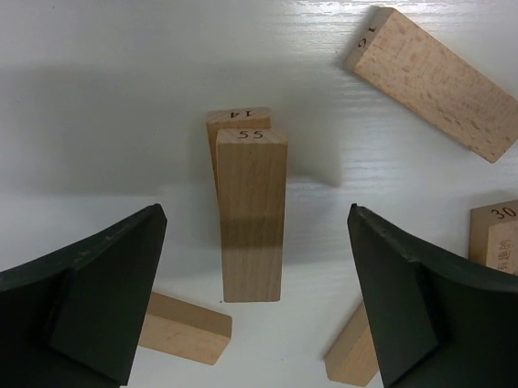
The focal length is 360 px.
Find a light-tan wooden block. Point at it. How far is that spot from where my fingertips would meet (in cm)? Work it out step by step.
Where the fingertips would meet: pixel (254, 213), depth ≈ 14.9 cm
Light-tan wooden block: pixel (396, 56), depth ≈ 12.6 cm
Ahead = object depth - fingertip depth = 12.6 - 14.9 = -2.3 cm
Right of the fingertips ≈ 5.1 cm
Down from the fingertips ≈ -5.8 cm
Straight-line distance = √(ahead² + right² + down²) = √((-2.3)² + 5.1² + (-5.8)²) = 8.1 cm
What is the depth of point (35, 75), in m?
0.14
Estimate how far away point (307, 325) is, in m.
0.20
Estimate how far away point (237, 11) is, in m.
0.13
